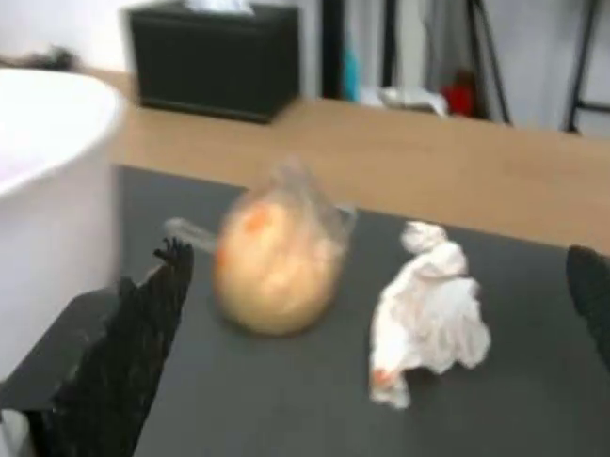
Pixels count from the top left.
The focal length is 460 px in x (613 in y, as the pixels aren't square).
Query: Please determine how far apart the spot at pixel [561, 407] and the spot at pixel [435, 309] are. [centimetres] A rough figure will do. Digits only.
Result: 8
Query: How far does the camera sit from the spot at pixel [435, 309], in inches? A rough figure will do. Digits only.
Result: 11
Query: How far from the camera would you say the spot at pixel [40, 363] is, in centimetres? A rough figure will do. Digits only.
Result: 8
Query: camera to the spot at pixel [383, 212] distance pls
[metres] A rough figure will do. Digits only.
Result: 0.42
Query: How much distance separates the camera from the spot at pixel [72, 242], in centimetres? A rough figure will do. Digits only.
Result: 29
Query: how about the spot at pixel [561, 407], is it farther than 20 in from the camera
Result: No
